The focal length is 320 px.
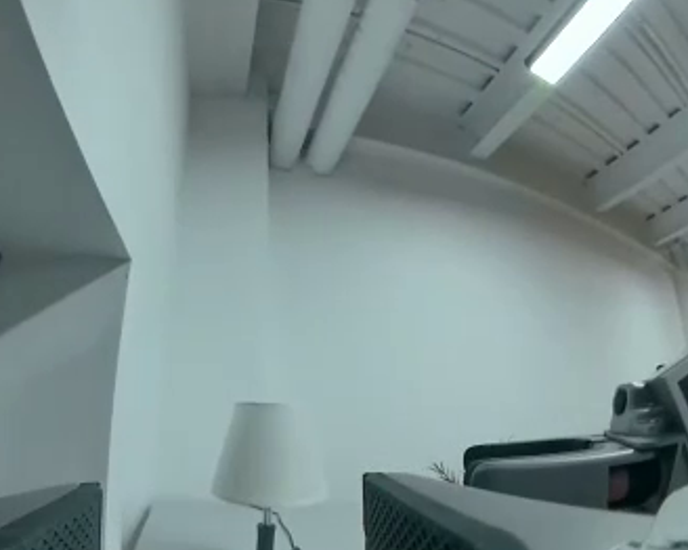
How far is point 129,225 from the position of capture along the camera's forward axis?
1.435ft

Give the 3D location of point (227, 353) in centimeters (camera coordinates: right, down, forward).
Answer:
(-40.2, 28.0, 104.5)

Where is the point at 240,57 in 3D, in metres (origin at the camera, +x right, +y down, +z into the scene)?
(-0.407, -1.030, 1.302)

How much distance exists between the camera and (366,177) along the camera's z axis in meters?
1.879

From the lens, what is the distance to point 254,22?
3.838 ft

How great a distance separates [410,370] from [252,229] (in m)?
0.957

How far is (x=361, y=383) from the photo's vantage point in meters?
1.376

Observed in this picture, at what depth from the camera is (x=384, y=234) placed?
1759 millimetres

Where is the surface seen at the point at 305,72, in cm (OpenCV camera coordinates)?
(-10.9, -82.8, 121.8)

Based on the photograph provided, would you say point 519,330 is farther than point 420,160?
No

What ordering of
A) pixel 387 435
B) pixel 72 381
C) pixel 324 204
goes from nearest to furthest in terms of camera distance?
pixel 72 381 < pixel 387 435 < pixel 324 204

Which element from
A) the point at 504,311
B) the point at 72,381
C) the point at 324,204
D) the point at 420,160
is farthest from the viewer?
the point at 420,160

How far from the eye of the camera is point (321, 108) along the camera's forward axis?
61.97 inches

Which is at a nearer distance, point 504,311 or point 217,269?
point 217,269

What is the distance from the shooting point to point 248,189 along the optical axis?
4.374 feet

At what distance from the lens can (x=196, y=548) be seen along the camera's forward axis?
488 millimetres

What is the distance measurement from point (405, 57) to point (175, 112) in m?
1.489

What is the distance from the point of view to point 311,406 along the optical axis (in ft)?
4.077

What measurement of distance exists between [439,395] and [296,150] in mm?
1398

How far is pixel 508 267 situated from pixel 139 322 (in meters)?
2.120

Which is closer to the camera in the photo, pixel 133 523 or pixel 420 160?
pixel 133 523

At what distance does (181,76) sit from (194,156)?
0.378 meters

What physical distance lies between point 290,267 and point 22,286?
113.7 centimetres
